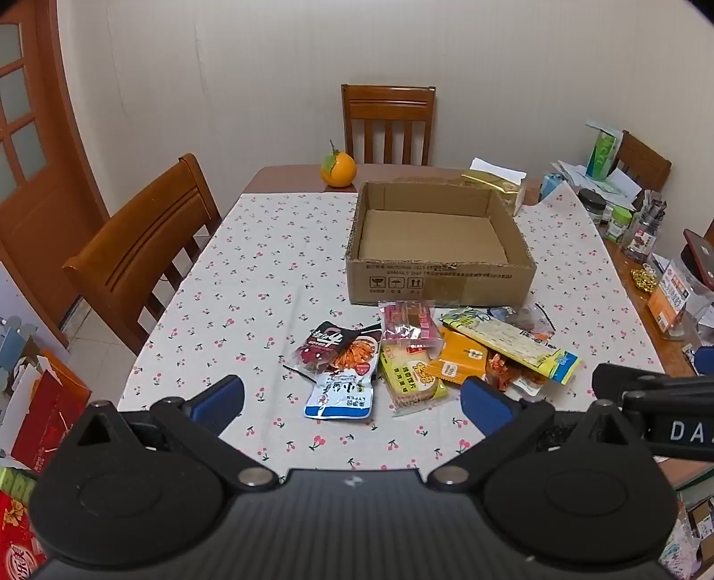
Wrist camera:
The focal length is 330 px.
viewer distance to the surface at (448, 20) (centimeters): 95.3
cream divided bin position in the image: not found
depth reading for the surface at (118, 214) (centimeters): 46.4
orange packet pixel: (462, 358)
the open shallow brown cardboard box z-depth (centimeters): 42.4
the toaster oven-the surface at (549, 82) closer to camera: not in view
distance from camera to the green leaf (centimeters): 68.5
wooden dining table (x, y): (625, 272)
